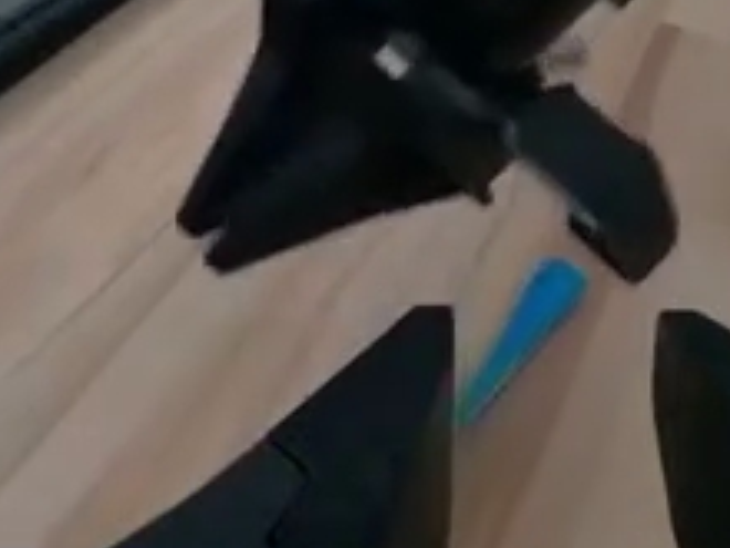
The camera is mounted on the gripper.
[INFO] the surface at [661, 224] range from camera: 251 mm
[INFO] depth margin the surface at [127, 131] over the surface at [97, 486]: 129 mm
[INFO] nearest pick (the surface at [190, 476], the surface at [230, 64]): The surface at [190, 476]
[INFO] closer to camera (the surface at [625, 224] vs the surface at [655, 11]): The surface at [625, 224]
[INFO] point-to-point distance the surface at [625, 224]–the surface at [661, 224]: 17 mm
